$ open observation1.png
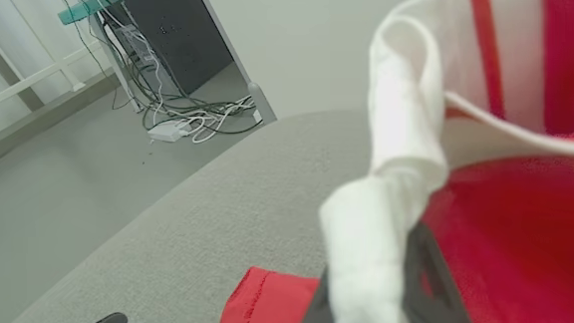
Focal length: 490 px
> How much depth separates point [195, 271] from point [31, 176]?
193 centimeters
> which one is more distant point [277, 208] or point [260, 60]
Point [260, 60]
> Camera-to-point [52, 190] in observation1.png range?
204 centimeters
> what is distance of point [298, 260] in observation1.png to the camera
34 centimeters
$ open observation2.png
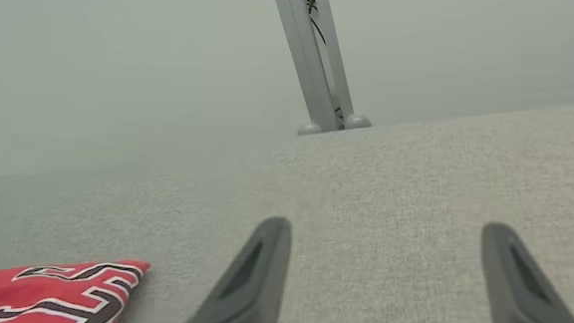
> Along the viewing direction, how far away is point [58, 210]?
41 centimeters
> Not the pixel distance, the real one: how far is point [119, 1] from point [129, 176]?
38 centimeters
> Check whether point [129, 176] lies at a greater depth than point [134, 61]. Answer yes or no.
No
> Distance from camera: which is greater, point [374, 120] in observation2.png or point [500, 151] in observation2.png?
Point [374, 120] in observation2.png
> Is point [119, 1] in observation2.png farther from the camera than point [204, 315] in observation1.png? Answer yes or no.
Yes
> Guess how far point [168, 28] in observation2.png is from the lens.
72 centimeters
